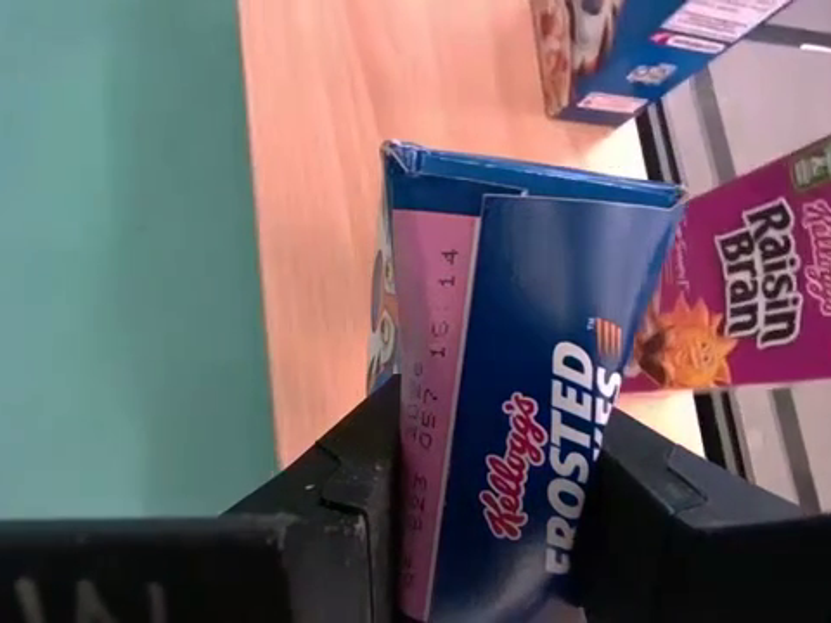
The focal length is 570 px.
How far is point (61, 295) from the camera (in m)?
0.225
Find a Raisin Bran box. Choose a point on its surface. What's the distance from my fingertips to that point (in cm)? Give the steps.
Where the fingertips would meet: at (492, 402), depth: about 10.9 cm
Raisin Bran box: at (786, 269), depth: about 17.5 cm
Forward = object depth - fingertip depth = 17.5 - 10.9 = 6.6 cm
Right of the fingertips: about 9.9 cm
Down from the fingertips: about -3.0 cm
Distance = sqrt(forward^2 + right^2 + down^2) = sqrt(6.6^2 + 9.9^2 + (-3.0)^2) = 12.3 cm
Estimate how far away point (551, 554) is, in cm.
7.6
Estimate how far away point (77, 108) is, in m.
0.240
